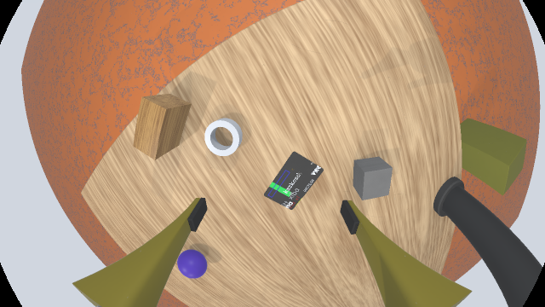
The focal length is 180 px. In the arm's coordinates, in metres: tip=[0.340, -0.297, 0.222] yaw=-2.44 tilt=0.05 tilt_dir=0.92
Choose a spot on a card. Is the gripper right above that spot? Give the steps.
Card: at (293, 181)
Where the gripper would land: (281, 129)
Gap right in the image: about 0.021 m
Gap up in the image: about -0.076 m
Image right, in the arm's axes = (cos(yaw), sin(yaw)) = (cos(-2.44), sin(-2.44)) = (-0.764, -0.645)
Image up, in the arm's axes = (-sin(yaw), cos(yaw)) = (0.645, -0.764)
Move = gap right * image right + gap up * image up = 0.021 * (-0.764, -0.645) + (-0.076) * (0.645, -0.764) = (-0.065, 0.045) m
Target = tip + move = (0.340, -0.297) + (-0.065, 0.045) = (0.275, -0.252) m
Distance to move = sqrt((-0.065)^2 + 0.045^2) = 0.079 m
Lined up (within 0.02 m)? 0.079 >= 0.02, so no
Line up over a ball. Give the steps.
Ball: at (192, 263)
Where the gripper would land: (281, 129)
Gap right in the image: about -0.165 m
Gap up in the image: about -0.254 m
Image right, in the arm's axes = (cos(yaw), sin(yaw)) = (cos(-2.44), sin(-2.44)) = (-0.764, -0.645)
Image up, in the arm's axes = (-sin(yaw), cos(yaw)) = (0.645, -0.764)
Move = gap right * image right + gap up * image up = -0.165 * (-0.764, -0.645) + (-0.254) * (0.645, -0.764) = (-0.038, 0.300) m
Target = tip + move = (0.340, -0.297) + (-0.038, 0.300) = (0.302, 0.003) m
Distance to move = sqrt((-0.038)^2 + 0.300^2) = 0.302 m
Lined up before the move (within 0.02 m)? 0.302 >= 0.02, so no
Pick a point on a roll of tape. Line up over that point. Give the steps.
Roll of tape: at (214, 141)
Where the gripper would land: (281, 129)
Gap right in the image: about -0.092 m
Gap up in the image: about -0.016 m
Image right, in the arm's axes = (cos(yaw), sin(yaw)) = (cos(-2.44), sin(-2.44)) = (-0.764, -0.645)
Image up, in the arm's axes = (-sin(yaw), cos(yaw)) = (0.645, -0.764)
Move = gap right * image right + gap up * image up = -0.092 * (-0.764, -0.645) + (-0.016) * (0.645, -0.764) = (0.060, 0.072) m
Target = tip + move = (0.340, -0.297) + (0.060, 0.072) = (0.400, -0.225) m
Distance to move = sqrt(0.060^2 + 0.072^2) = 0.094 m
Lined up before the move (within 0.02 m)? 0.094 >= 0.02, so no
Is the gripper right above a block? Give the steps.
Block: at (371, 177)
Where the gripper would land: (281, 129)
Gap right in the image: about 0.121 m
Gap up in the image: about -0.047 m
Image right, in the arm's axes = (cos(yaw), sin(yaw)) = (cos(-2.44), sin(-2.44)) = (-0.764, -0.645)
Image up, in the arm's axes = (-sin(yaw), cos(yaw)) = (0.645, -0.764)
Move = gap right * image right + gap up * image up = 0.121 * (-0.764, -0.645) + (-0.047) * (0.645, -0.764) = (-0.123, -0.042) m
Target = tip + move = (0.340, -0.297) + (-0.123, -0.042) = (0.217, -0.339) m
Distance to move = sqrt((-0.123)^2 + (-0.042)^2) = 0.130 m
Lined up (within 0.02 m)? 0.130 >= 0.02, so no
